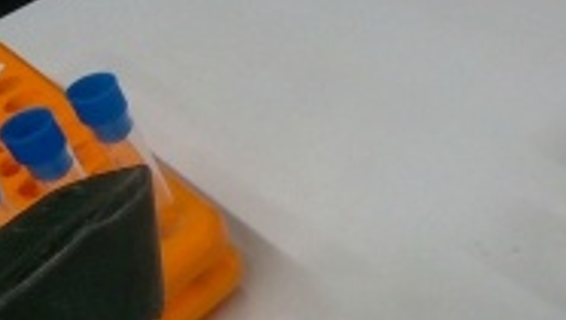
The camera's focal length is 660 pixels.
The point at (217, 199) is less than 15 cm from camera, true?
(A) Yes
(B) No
(B)
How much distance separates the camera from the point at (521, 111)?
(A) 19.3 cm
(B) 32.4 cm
(B)
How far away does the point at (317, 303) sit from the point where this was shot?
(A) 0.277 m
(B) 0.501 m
(A)
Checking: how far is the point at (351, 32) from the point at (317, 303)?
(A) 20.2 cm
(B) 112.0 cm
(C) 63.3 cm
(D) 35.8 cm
(A)
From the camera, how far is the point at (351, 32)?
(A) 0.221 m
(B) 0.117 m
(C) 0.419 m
(C)
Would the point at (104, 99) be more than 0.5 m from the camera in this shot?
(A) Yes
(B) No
(B)
